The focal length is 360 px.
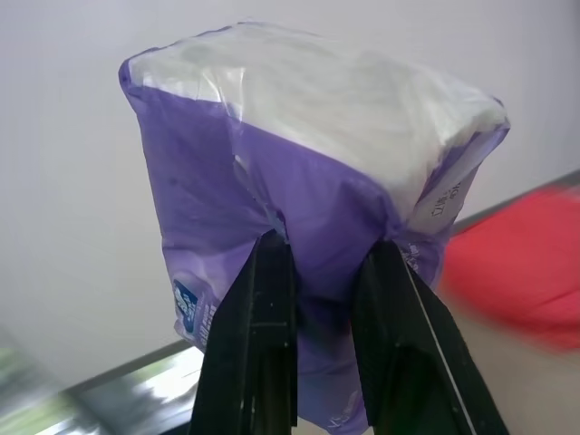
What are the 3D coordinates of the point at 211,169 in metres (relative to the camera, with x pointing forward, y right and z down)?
(0.095, -0.021, -0.013)

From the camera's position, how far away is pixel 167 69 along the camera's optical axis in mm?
93

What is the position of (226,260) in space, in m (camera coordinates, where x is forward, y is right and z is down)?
(0.121, -0.022, 0.014)

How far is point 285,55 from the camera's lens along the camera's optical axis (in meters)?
0.11

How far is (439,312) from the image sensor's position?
0.07m

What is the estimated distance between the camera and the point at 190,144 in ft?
0.30

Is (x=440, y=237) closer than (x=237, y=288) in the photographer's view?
No

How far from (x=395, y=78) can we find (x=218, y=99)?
49 millimetres

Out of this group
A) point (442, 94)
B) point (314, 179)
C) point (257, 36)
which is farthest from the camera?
point (257, 36)

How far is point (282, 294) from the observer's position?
63 mm

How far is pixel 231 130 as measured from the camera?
0.256 feet

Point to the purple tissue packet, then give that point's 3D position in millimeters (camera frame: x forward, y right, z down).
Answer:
[308,227], at (68, 3, 2)

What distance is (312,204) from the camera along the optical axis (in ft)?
0.22

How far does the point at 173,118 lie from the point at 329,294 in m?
0.06

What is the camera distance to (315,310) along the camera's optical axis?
7.9 centimetres

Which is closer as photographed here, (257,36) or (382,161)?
(382,161)

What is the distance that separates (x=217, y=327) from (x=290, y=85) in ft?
0.19

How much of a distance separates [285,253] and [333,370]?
0.127 feet
